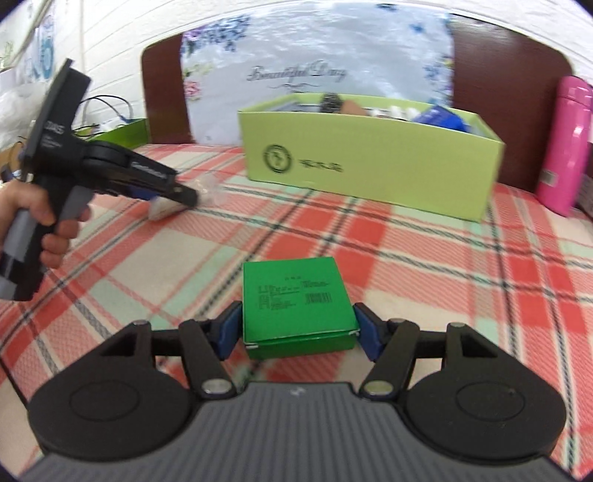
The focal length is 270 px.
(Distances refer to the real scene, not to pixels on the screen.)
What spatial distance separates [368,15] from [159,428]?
0.460 m

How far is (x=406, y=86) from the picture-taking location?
333mm

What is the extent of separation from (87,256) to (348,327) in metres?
0.264

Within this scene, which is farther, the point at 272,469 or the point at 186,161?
the point at 186,161

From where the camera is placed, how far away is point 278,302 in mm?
133

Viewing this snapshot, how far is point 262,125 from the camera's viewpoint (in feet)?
0.939

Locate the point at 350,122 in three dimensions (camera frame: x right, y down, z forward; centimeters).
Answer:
(5.0, -11.2, 24.4)

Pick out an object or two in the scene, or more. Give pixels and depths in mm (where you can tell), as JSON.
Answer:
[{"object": "flat green box", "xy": [296, 300], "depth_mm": 134}, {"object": "pink bottle", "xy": [563, 145]}]

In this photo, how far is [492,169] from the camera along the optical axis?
20.5cm

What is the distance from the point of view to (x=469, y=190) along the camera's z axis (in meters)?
0.229

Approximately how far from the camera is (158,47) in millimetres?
450

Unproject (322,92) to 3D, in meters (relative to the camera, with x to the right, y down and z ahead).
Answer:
(0.039, -0.231, 0.389)

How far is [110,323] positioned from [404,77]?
1.459 feet

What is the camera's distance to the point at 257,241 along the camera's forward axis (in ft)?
0.771

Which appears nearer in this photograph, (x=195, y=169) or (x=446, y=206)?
(x=446, y=206)

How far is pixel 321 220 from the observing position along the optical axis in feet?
0.847

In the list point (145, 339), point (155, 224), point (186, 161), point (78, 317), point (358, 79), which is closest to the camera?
point (145, 339)

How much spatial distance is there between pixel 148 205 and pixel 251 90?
0.274 m
